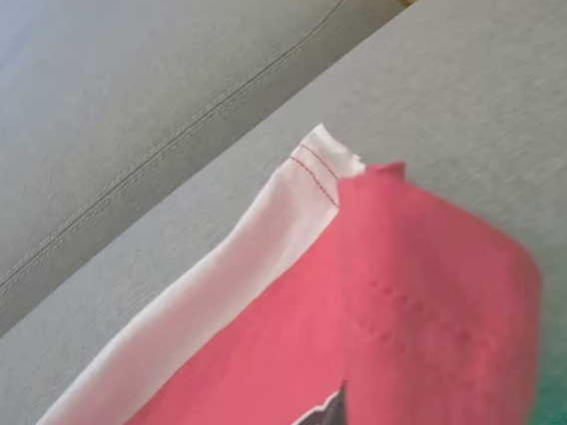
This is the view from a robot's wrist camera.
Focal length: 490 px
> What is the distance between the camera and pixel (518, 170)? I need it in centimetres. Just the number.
14.3
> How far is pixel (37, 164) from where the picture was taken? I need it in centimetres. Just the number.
46.6
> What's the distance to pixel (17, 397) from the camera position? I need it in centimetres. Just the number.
23.1
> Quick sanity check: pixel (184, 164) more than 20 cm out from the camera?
Yes
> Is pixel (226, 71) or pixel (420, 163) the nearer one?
pixel (420, 163)
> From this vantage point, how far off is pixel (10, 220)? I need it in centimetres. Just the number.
44.9
